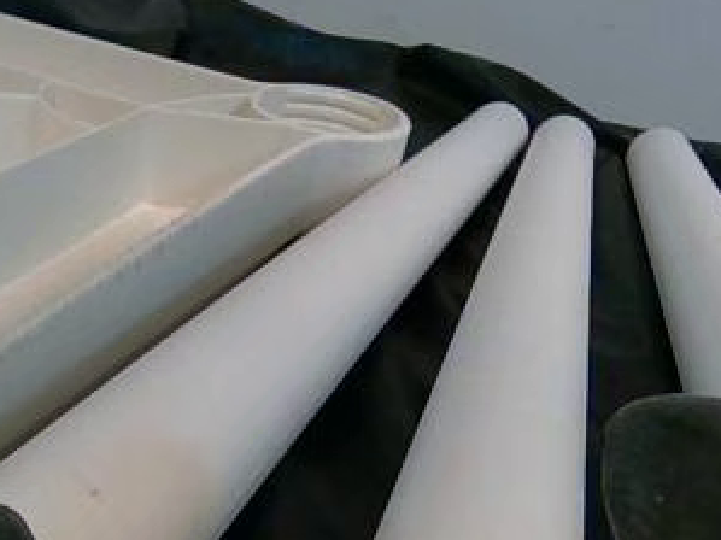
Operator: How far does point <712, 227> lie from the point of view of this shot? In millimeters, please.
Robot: About 306 millimeters.
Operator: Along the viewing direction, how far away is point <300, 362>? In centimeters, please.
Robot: I'd say 17.9 centimeters.
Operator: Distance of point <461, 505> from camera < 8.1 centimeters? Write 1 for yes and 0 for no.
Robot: 0
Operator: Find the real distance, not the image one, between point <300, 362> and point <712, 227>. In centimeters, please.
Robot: I get 17.3 centimeters.
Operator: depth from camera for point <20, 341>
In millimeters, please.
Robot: Roughly 158 millimeters from the viewpoint.
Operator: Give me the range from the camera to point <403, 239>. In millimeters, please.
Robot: The depth is 240 millimeters.
